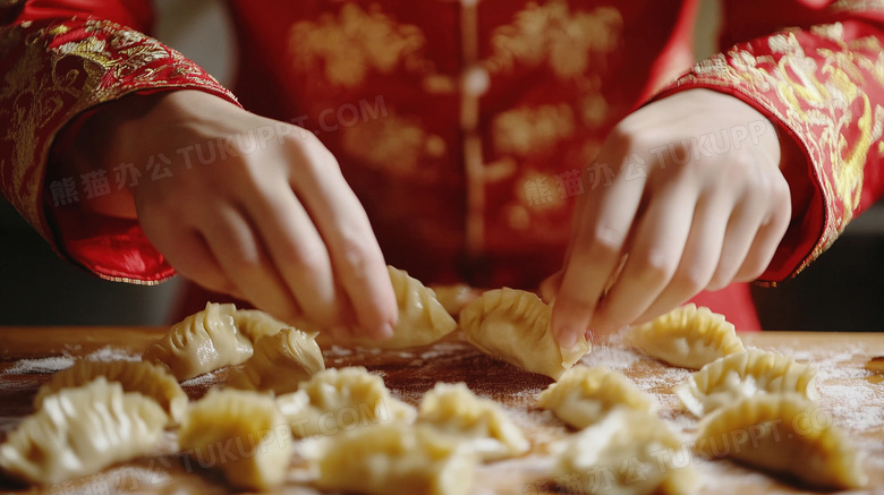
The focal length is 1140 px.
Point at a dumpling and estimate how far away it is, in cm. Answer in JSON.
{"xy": [783, 441], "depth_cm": 50.8}
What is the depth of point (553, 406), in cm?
58.1
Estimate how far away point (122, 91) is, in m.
0.60
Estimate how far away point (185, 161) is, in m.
0.55
